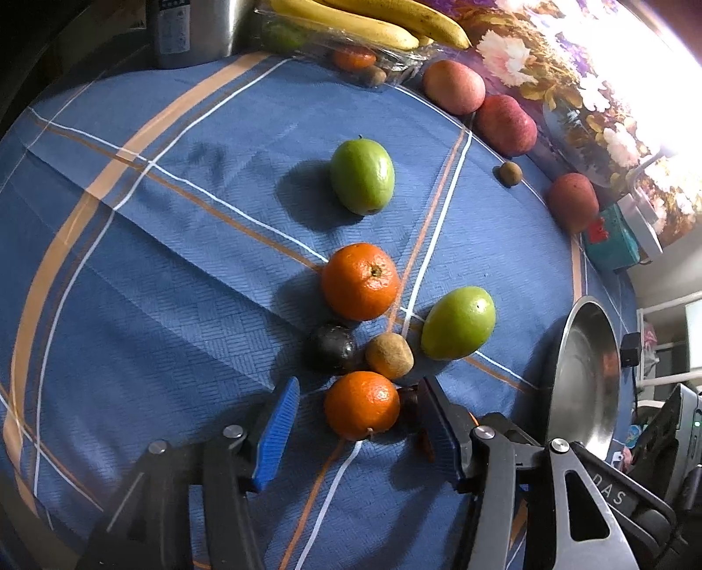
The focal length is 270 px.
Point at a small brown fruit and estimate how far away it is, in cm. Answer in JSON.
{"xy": [388, 353], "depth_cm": 13.3}
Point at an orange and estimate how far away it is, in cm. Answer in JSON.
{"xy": [362, 404], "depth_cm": 11.4}
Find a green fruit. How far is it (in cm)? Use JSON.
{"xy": [459, 323], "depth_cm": 13.7}
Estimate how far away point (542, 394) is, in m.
0.177
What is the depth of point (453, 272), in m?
0.179
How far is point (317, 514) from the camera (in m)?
0.119
